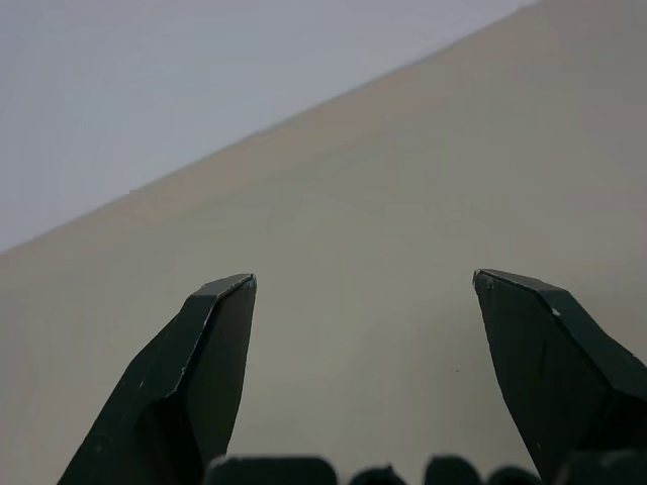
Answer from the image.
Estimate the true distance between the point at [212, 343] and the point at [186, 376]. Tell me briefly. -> Best guess: 0.9 cm.
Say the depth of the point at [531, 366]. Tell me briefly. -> About 7.6 cm.
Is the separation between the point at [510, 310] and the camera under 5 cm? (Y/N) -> N
